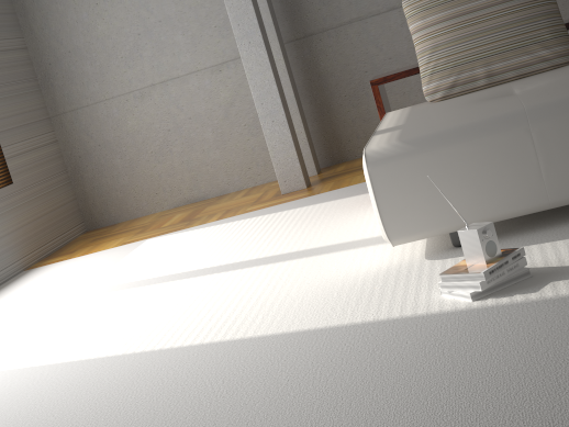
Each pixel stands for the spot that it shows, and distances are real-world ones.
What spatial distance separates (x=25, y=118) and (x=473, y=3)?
425cm

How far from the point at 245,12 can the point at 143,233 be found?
1874 millimetres

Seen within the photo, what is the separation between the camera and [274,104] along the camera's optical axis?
726 centimetres

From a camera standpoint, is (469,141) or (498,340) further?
(469,141)

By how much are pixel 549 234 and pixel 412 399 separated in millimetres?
1562

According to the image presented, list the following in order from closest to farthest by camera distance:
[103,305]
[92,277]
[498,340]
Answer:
[498,340] < [103,305] < [92,277]

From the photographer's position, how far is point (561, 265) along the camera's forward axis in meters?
3.59

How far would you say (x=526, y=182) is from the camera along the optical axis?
4.07 metres

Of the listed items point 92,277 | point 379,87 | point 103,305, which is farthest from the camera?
point 92,277

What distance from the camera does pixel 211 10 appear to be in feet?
26.7

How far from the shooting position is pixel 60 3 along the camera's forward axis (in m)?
8.35

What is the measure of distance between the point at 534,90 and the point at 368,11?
3.61 m

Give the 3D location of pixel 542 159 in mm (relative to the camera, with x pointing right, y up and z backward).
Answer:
(1032, 218, -4041)

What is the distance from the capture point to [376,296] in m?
3.86

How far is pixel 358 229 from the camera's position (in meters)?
5.25

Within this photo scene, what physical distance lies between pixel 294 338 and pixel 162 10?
205 inches

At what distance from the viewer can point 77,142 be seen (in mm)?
8590

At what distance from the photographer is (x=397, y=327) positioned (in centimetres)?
340

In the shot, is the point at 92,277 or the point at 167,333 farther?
the point at 92,277

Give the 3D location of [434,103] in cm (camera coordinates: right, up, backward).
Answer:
(80, 59, -530)

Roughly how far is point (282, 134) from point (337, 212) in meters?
1.49

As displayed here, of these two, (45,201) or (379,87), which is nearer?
(379,87)

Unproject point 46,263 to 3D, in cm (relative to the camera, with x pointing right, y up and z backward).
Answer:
(-186, -40, -745)
